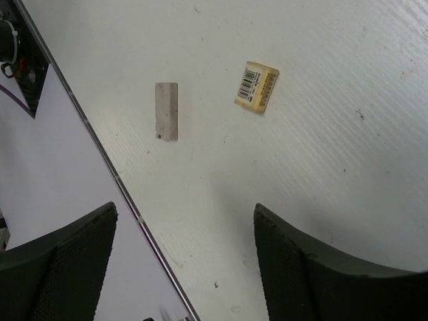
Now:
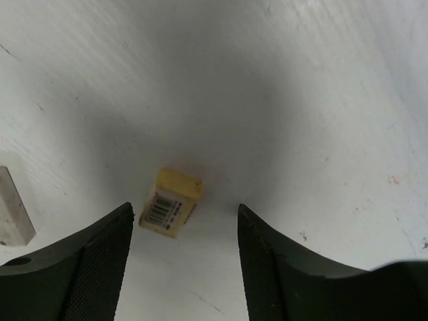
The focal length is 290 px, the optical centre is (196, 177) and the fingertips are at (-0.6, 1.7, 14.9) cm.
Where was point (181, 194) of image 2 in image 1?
[260, 66]
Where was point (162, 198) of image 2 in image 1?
[249, 72]
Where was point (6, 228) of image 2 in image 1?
[164, 121]
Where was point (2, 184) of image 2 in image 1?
[172, 88]
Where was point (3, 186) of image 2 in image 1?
[172, 89]
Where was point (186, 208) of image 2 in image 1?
[262, 77]
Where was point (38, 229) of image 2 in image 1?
[179, 135]
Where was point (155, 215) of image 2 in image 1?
[244, 89]
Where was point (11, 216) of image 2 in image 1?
[169, 111]
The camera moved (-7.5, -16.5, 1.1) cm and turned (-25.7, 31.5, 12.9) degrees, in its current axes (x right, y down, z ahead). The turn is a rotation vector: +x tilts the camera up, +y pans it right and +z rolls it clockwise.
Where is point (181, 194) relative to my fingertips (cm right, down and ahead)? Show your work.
Match in image 1: (260, 66)
Lens distortion: small
With the camera's turn undone = (260, 66) rotated by (25.7, -31.5, -12.9) degrees = (26, -146)
Shift in y = -146 - 194 = -340 px
Pixels from centre = -146 - 177 = -323 px
Depth = (focal length * move down - pixels from centre * move ahead) / shift = (290 * (-16.5) - (-323) * 1.1) / (-340) = (-4785 - (-355.3)) / (-340) = -4429.7 / (-340) = 13.0 cm
Right of the camera = (x - centre x) * depth / focal length = (181 - 196) * 13.0 / 290 = -0.7 cm
Down from the camera = (y - centre y) * depth / focal length = (194 - 177) * 13.0 / 290 = 0.8 cm
Offset = (right, down, depth) - fingertips = (-0.7, 0.8, 13.0) - (-0.6, 1.7, 14.9) = (-0.1, -0.9, -1.9) cm
Between the fingers? no
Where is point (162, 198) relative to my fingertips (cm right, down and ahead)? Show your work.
Match in image 1: (249, 72)
Lens distortion: small
With the camera's turn undone = (249, 72) rotated by (25.7, -31.5, -12.9) degrees = (12, -136)
Shift in y = -136 - 198 = -334 px
Pixels from centre = -136 - 177 = -313 px
Depth = (focal length * move down - pixels from centre * move ahead) / shift = (290 * (-16.5) - (-313) * 1.1) / (-334) = (-4785 - (-344.3)) / (-334) = -4440.7 / (-334) = 13.3 cm
Right of the camera = (x - centre x) * depth / focal length = (162 - 196) * 13.3 / 290 = -1.6 cm
Down from the camera = (y - centre y) * depth / focal length = (198 - 177) * 13.3 / 290 = 1.0 cm
Offset = (right, down, depth) - fingertips = (-1.6, 1.0, 13.3) - (-0.6, 1.7, 14.9) = (-1.0, -0.7, -1.6) cm
Between the fingers? maybe
